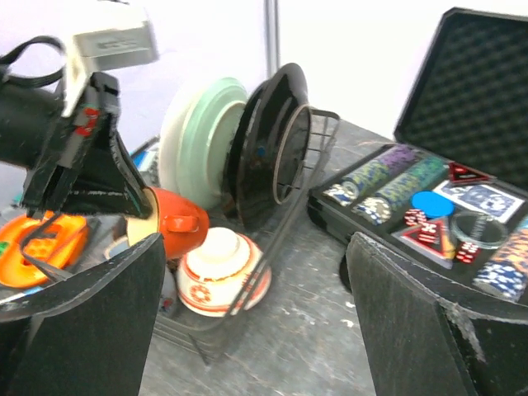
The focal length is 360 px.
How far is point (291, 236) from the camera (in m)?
0.514
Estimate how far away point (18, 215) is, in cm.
59.4
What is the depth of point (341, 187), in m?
0.491
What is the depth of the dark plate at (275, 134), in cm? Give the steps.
Actual size ~ 20.8 cm
Opposite edges: (252, 228), (297, 65)
Size in pixels = sqrt((297 - 252)**2 + (228 - 65)**2) = 169 px
Distance = focal length * actual size / size in pixels = 360 * 20.8 / 169 = 44.3 cm
